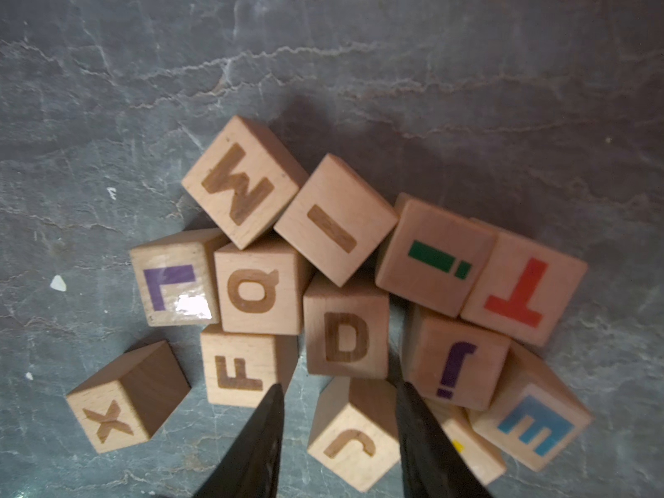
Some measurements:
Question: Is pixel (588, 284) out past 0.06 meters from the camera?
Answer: yes

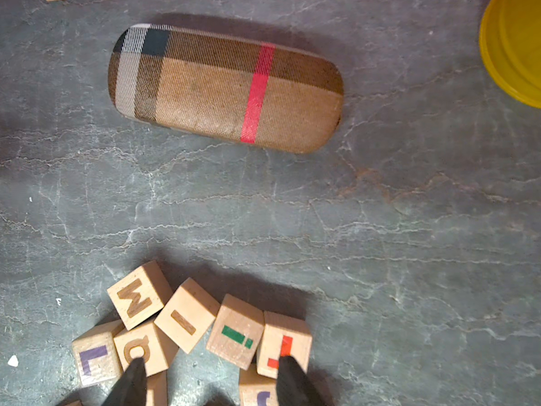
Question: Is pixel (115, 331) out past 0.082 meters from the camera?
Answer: yes

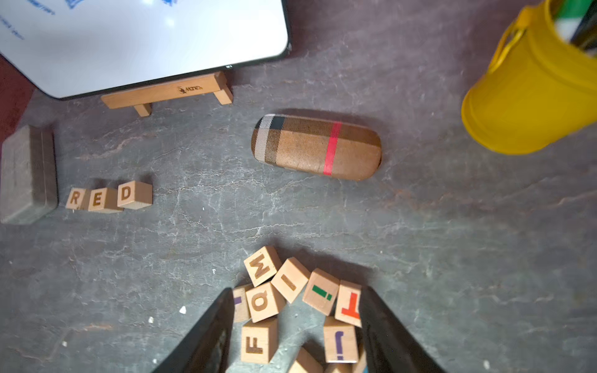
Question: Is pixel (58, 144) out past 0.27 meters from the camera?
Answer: yes

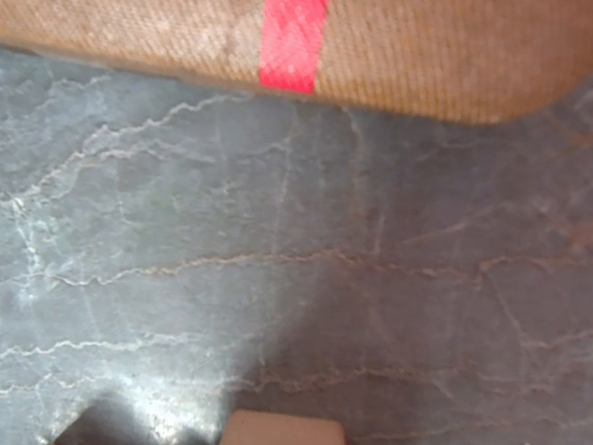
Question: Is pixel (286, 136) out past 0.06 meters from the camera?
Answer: yes

